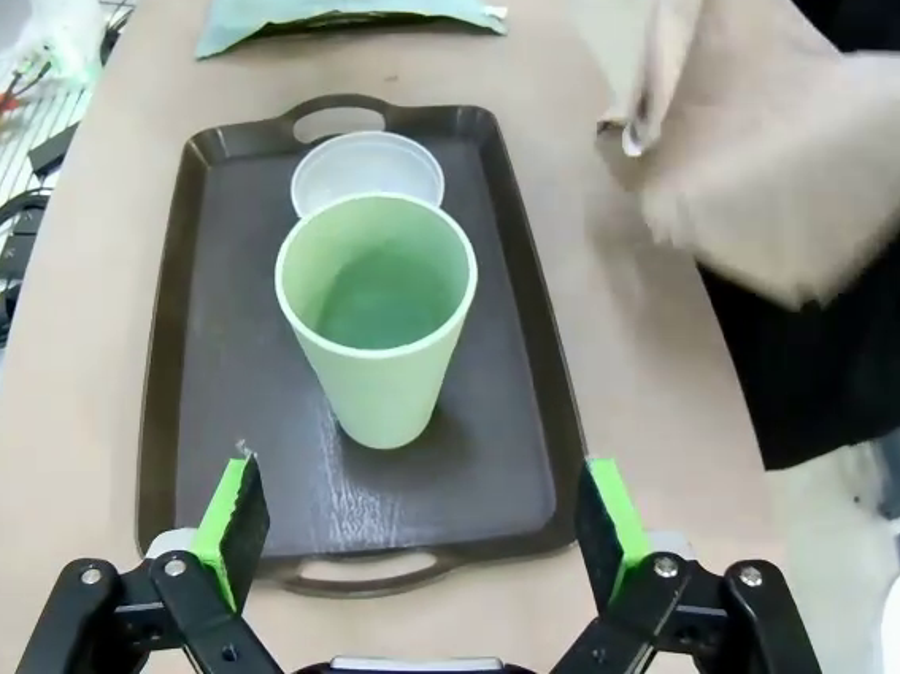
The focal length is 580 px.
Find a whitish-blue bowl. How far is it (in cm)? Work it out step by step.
Position in the image: (357, 164)
Opposite edges: (292, 177), (438, 165)
Apparent size = √((438 - 292)² + (177 - 165)²) = 146 px
Real size ≈ 11.0 cm
Distance = focal length · real size / apparent size = 580 · 11.0 / 146 = 43.7 cm
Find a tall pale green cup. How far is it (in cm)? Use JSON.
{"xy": [373, 311], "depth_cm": 33.9}
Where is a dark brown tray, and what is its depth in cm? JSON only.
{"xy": [216, 387], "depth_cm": 38.9}
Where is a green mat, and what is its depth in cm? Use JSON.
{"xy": [357, 0], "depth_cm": 64.7}
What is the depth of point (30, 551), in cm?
32.2
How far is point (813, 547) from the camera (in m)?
1.093
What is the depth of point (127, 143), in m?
0.529
